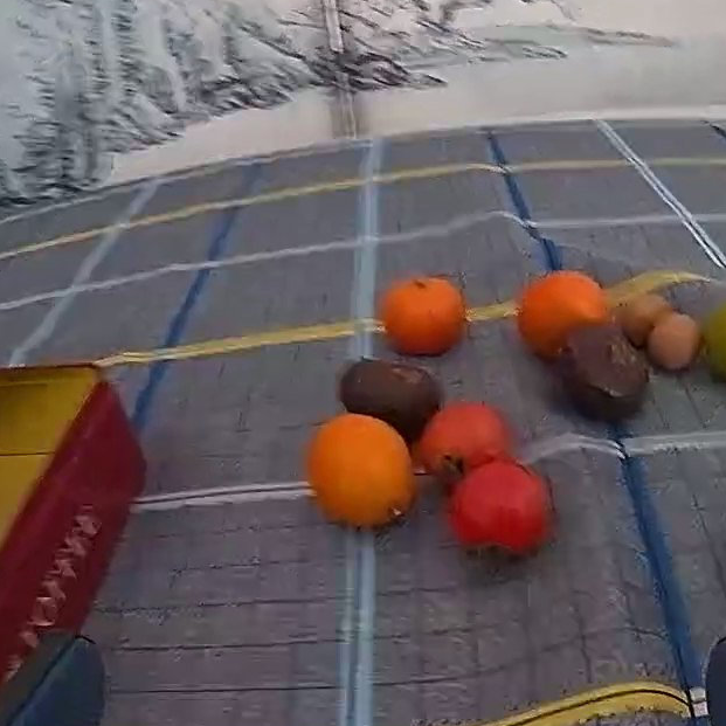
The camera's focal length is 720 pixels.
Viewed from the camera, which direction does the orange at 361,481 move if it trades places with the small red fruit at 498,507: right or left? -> right
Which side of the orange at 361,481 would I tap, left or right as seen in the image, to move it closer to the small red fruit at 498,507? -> left
